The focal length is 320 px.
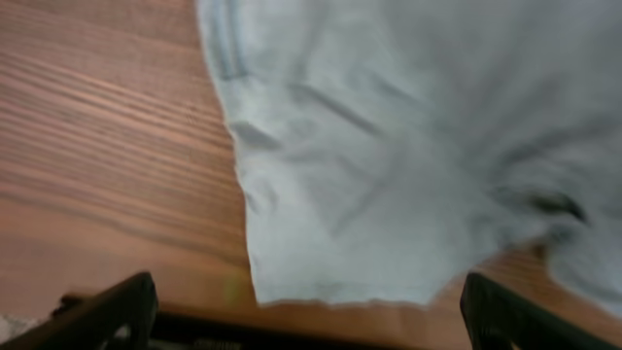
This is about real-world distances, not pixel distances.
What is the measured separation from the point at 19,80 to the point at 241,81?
0.378ft

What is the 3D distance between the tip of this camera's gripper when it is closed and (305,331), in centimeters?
25.8

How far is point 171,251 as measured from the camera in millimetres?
245

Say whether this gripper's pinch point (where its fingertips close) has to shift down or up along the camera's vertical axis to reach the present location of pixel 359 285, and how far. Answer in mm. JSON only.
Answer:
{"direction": "down", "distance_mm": 60}

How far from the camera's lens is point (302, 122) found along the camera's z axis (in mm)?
174

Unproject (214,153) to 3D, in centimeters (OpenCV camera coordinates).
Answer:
(-5.8, -1.4, 18.7)

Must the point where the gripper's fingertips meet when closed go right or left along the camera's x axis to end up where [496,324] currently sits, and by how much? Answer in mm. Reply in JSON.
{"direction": "right", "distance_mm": 47}

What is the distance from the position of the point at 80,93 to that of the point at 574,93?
0.258m

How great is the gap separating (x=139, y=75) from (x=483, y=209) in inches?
8.74

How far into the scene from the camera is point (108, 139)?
0.598ft

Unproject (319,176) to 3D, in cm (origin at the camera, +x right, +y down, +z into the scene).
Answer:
(0.5, 0.0, 19.7)

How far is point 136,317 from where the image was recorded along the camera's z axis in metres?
0.085

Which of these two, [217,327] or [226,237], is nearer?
[226,237]

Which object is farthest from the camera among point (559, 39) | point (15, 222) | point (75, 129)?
point (15, 222)

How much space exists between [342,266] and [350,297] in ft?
0.147

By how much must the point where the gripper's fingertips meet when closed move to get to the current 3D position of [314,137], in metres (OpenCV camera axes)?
(0.003, -0.055, 0.084)

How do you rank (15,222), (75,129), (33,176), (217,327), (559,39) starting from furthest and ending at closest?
(217,327)
(15,222)
(33,176)
(75,129)
(559,39)

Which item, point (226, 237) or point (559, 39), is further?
point (226, 237)

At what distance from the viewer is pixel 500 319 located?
0.076 m

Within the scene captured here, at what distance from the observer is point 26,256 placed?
0.252m

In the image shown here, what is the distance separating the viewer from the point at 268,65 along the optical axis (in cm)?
15.4

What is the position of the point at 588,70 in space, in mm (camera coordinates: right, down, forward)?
(136, -52, 153)

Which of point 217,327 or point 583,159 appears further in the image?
point 217,327

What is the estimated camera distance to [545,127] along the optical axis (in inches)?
6.80

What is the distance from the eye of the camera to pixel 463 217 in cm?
21.6

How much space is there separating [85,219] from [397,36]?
23.7 centimetres

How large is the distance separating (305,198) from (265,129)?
0.056 meters
